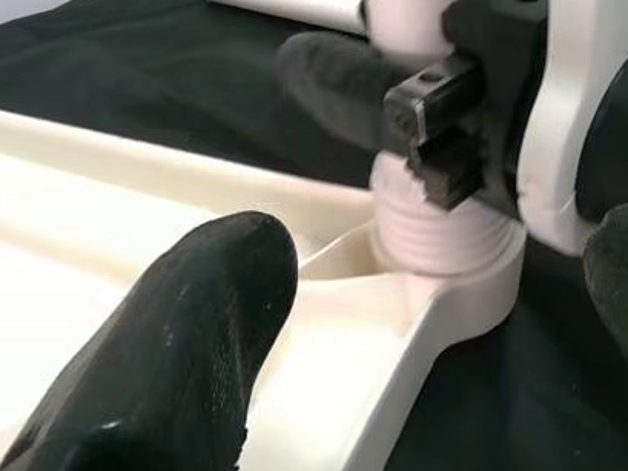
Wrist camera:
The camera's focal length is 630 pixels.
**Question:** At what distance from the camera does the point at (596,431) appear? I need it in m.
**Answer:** 0.192 m

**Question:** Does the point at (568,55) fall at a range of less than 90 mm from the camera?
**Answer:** no

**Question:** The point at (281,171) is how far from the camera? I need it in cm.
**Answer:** 29.6 cm

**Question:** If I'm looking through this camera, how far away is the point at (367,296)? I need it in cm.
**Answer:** 20.8 cm

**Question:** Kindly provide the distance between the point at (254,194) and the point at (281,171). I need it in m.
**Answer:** 0.041 m

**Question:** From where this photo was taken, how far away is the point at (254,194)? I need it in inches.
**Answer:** 10.2 in

